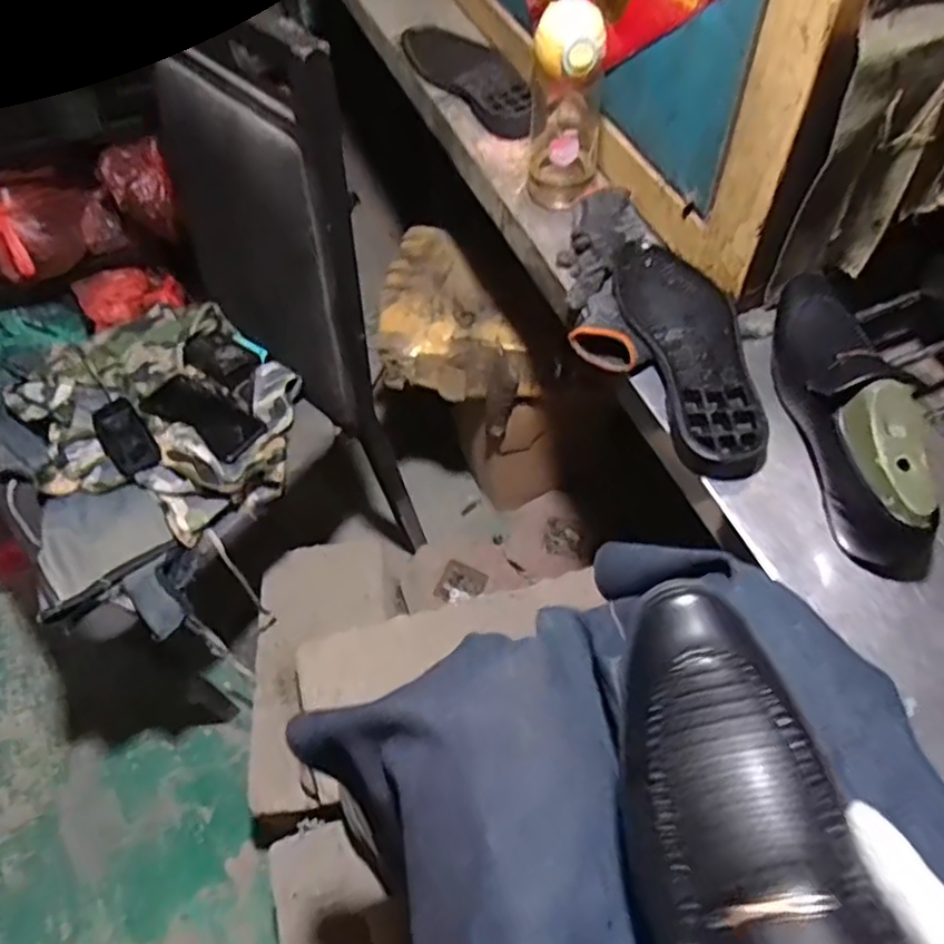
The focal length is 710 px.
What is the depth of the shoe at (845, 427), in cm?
58.0
